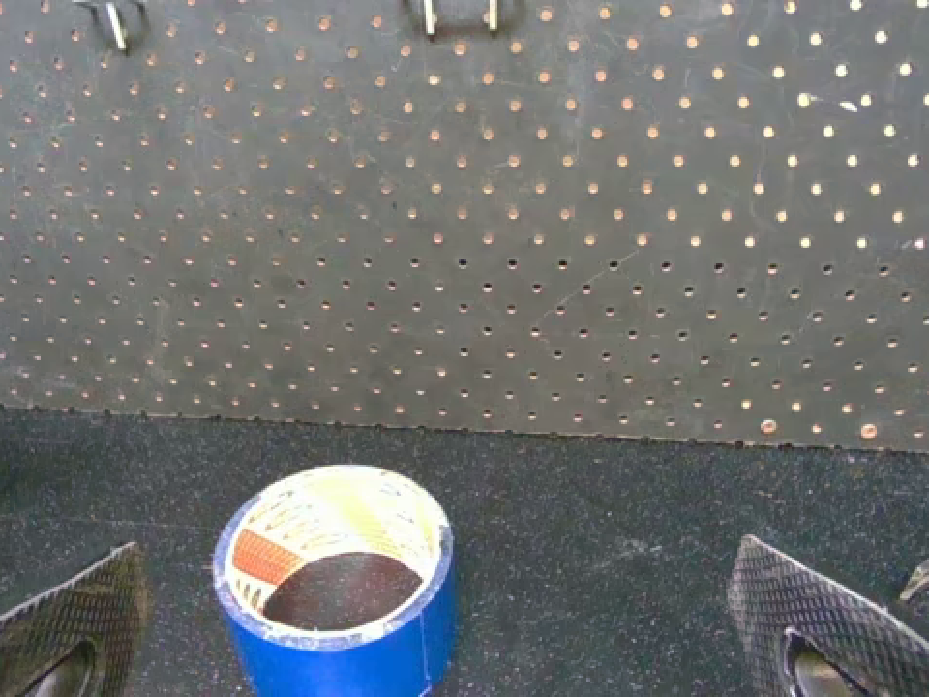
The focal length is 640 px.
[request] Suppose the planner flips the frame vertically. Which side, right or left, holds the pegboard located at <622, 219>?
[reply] right
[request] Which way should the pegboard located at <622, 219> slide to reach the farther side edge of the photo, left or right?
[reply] left
